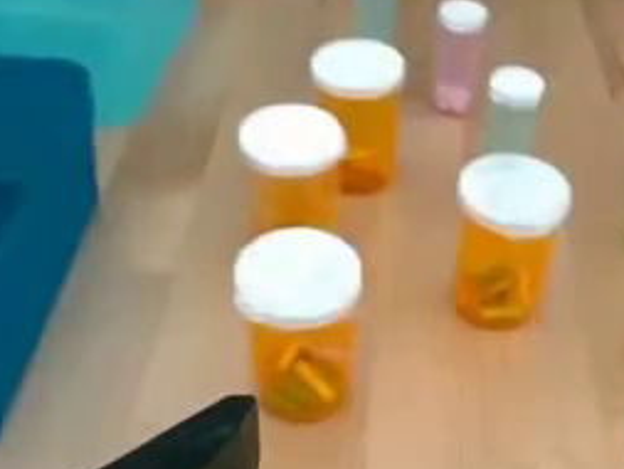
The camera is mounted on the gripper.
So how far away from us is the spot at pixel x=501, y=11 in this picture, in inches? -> 23.1
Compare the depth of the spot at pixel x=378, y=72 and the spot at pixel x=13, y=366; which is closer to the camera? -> spot at pixel x=13, y=366
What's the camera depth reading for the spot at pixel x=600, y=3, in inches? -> 23.4
